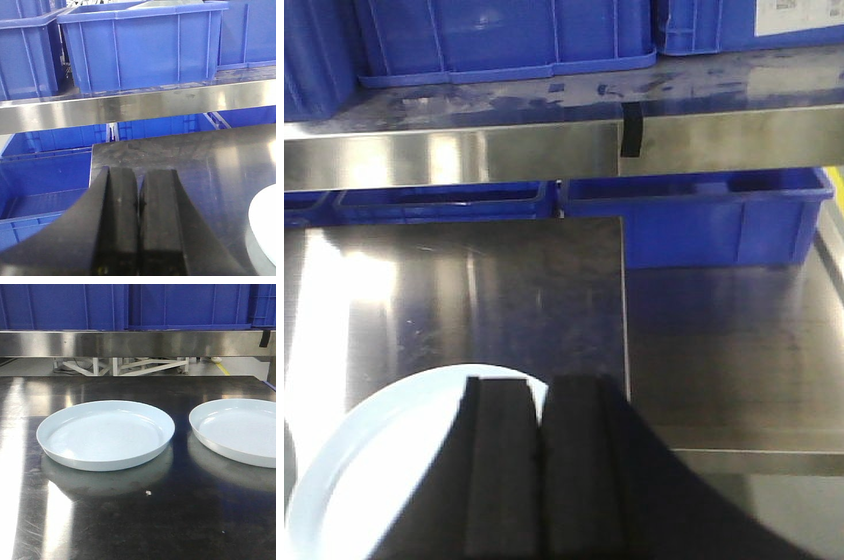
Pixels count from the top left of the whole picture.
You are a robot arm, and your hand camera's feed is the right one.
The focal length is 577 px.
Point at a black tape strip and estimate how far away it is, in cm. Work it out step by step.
Position in the image: (630, 128)
Edges: (631, 156), (632, 102)
Apparent size = sqrt((632 - 631)^2 + (156 - 102)^2) = 54 px
Physical size ≈ 5.1 cm
Distance from the camera = focal length * physical size / apparent size = 577 * 5.1 / 54 = 54.5 cm
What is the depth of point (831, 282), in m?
1.039
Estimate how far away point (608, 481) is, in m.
0.083
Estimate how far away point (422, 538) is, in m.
0.073
